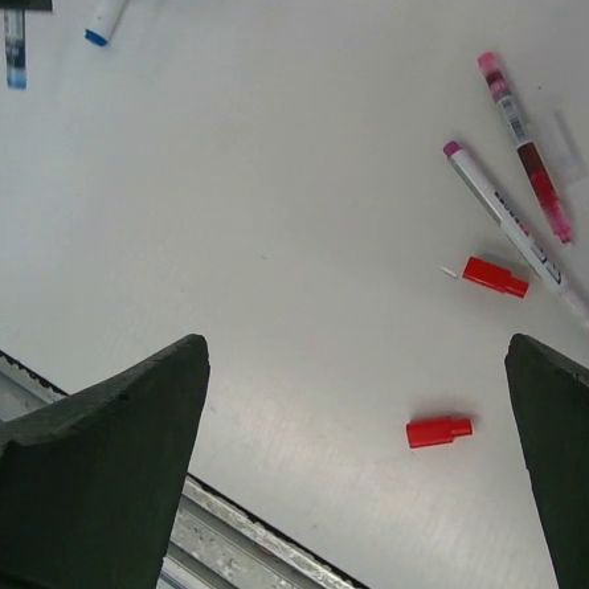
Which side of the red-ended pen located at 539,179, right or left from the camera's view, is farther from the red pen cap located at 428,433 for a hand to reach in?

right

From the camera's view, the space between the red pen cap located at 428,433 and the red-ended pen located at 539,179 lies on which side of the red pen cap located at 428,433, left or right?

right

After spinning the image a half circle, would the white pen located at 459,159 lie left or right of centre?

left

